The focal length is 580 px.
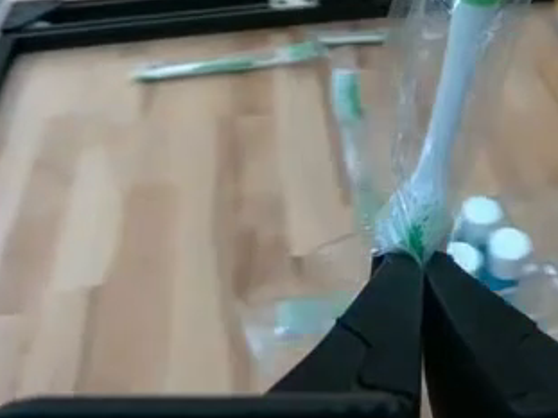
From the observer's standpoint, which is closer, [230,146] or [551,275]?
[551,275]

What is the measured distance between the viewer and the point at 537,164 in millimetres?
474

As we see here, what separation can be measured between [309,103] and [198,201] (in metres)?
0.153

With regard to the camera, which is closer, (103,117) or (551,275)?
(551,275)

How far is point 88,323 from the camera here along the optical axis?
427mm

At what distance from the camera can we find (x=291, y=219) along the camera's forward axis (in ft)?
1.535

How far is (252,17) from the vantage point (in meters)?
0.652

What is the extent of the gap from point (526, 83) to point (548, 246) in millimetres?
206

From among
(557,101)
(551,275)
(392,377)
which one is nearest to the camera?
(392,377)

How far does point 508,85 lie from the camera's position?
0.548 m

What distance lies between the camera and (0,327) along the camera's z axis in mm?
434

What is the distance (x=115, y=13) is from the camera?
69.6cm

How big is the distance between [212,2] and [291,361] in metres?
0.464

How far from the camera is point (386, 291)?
0.086 m

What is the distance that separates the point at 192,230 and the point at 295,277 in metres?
0.095

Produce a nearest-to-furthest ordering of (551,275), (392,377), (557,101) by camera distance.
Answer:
(392,377), (551,275), (557,101)

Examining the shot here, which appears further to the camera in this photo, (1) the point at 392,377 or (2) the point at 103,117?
(2) the point at 103,117

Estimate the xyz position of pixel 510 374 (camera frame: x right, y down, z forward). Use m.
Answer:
(0.025, 0.018, 0.061)

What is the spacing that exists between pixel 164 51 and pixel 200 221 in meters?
0.256

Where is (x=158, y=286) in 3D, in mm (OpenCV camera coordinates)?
(-85, 55, 441)

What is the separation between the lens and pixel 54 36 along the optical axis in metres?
0.665

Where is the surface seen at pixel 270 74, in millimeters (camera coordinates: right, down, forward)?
(-8, -139, 598)

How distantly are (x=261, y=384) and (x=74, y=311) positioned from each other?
14.7cm
